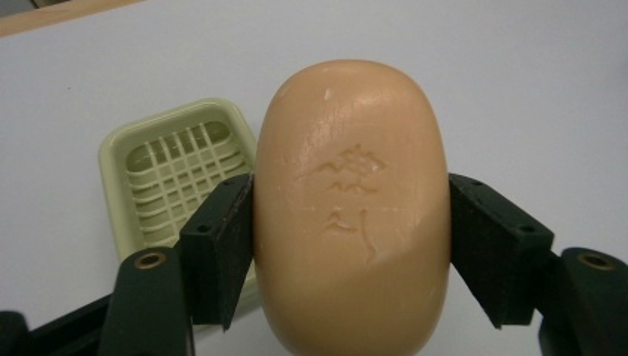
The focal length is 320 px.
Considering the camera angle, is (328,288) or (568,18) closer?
(328,288)

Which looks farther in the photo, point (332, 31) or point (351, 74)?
point (332, 31)

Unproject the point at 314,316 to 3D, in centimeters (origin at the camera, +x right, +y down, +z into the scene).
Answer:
(0.0, 3.2, 7.5)

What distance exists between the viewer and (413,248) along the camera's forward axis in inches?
3.01

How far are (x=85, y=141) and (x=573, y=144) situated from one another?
354mm

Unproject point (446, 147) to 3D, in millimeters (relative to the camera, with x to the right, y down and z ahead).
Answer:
(96, -22, 232)

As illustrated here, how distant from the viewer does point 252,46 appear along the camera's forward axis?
0.28m

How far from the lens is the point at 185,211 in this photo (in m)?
0.18

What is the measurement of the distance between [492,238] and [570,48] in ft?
1.08

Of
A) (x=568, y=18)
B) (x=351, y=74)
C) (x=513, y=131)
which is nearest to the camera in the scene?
(x=351, y=74)

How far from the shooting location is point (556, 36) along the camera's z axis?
0.30 meters

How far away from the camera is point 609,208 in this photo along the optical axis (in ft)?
0.69

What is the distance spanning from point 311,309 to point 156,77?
24.8cm

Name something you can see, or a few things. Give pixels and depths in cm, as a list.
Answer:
- dish (178, 178): 19.3 cm

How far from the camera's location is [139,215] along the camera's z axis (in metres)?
0.18

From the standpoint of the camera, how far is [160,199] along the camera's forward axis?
18.5 cm

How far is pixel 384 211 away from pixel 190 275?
46mm

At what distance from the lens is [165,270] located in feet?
0.20
